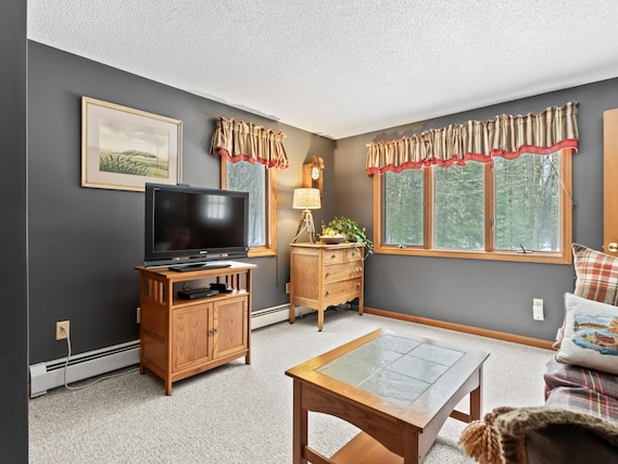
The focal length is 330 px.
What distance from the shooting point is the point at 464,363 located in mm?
1585

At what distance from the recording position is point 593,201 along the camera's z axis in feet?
9.07

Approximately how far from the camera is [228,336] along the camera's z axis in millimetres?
2556

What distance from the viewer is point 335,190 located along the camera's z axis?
4.62 meters

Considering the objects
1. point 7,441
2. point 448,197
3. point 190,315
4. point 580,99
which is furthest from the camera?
point 448,197

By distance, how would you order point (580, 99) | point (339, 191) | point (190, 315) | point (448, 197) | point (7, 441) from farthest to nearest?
1. point (339, 191)
2. point (448, 197)
3. point (580, 99)
4. point (190, 315)
5. point (7, 441)

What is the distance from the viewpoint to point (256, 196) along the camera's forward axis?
12.3ft

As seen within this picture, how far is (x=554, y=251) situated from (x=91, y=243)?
12.9 ft

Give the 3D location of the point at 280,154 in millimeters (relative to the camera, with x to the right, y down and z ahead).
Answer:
(-318, -873, 3706)

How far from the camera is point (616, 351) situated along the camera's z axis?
1.43 meters

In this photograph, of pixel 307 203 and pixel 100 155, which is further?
pixel 307 203

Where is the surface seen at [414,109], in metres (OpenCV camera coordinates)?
(1.11, -1.30, 3.45)

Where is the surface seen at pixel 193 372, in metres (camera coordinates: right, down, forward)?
(-0.81, 0.99, 2.32)

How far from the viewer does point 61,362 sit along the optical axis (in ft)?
7.51

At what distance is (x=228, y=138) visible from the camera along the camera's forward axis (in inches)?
126

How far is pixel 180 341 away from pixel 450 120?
11.1ft

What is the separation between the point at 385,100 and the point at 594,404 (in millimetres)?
2803

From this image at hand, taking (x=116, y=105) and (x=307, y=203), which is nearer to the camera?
(x=116, y=105)

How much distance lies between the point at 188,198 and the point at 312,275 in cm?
167

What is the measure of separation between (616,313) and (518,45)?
1799 millimetres

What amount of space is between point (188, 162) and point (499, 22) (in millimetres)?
2572

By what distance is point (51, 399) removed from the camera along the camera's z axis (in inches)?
83.2
